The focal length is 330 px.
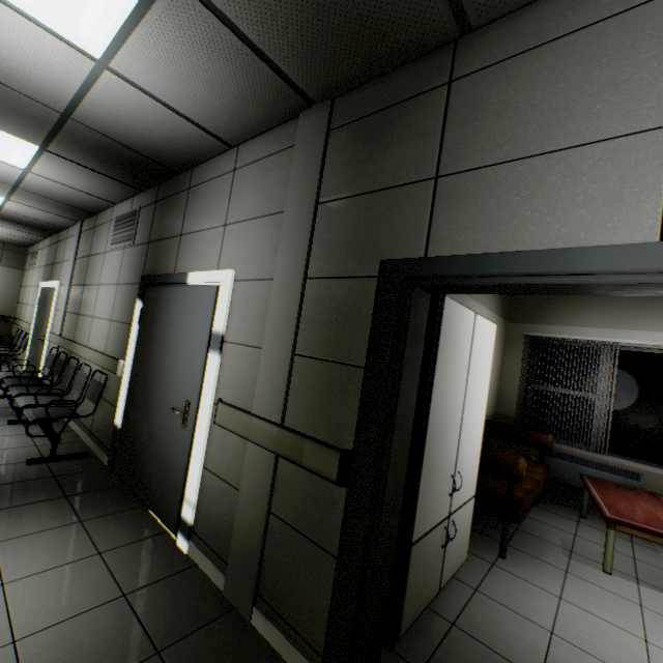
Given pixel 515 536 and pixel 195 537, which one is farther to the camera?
pixel 515 536

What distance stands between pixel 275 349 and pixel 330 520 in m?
1.04

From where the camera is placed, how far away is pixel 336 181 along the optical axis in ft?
6.74

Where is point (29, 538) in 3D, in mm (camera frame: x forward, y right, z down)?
(2418, -2203, 1507)

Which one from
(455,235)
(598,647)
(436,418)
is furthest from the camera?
(598,647)

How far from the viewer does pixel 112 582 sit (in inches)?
83.8

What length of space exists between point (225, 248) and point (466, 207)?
1.98m

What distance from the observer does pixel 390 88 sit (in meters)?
1.88

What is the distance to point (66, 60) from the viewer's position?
7.09 feet

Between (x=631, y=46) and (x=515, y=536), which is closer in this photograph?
(x=631, y=46)

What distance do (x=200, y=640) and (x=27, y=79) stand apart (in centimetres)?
387

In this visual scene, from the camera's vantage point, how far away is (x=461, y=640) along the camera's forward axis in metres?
2.09

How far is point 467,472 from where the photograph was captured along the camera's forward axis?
104 inches

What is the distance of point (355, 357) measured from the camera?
1.78m

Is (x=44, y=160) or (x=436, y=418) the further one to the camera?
(x=44, y=160)

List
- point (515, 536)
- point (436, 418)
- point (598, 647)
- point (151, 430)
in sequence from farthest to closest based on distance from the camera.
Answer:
point (515, 536)
point (151, 430)
point (598, 647)
point (436, 418)

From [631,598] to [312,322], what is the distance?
3.57 meters

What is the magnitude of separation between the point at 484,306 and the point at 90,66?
4783mm

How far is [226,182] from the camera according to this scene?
2920 millimetres

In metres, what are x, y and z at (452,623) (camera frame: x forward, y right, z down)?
(2.22, 0.81, 1.95)

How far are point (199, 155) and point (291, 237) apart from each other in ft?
5.49

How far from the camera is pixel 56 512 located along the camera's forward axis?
2768 mm

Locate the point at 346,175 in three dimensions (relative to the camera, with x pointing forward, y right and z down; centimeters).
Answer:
(201, 9, -94)
